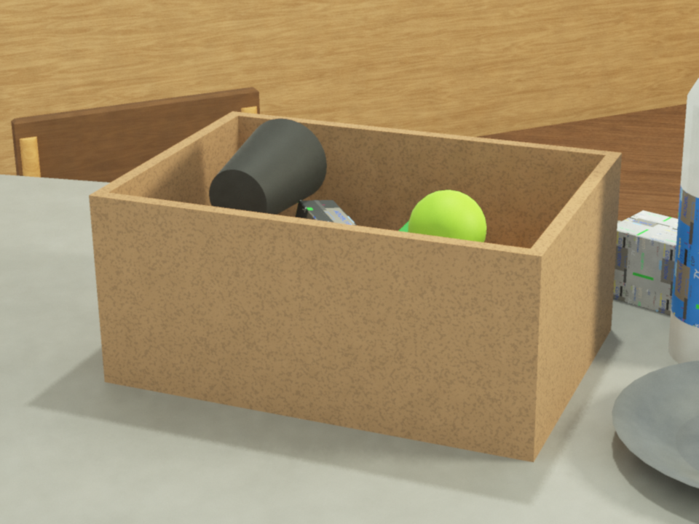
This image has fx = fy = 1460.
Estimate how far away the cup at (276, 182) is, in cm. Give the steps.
Actual span ≈ 6.8 cm
Edge pixels: (238, 149), (298, 200)
Apparent span = √((298 − 238)² + (200 − 149)²) = 79 px
Depth = focal length × actual span / apparent span = 1460 × 6.8 / 79 = 125.7 cm
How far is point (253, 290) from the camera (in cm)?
115.8
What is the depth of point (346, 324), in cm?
113.6
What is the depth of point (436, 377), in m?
1.121
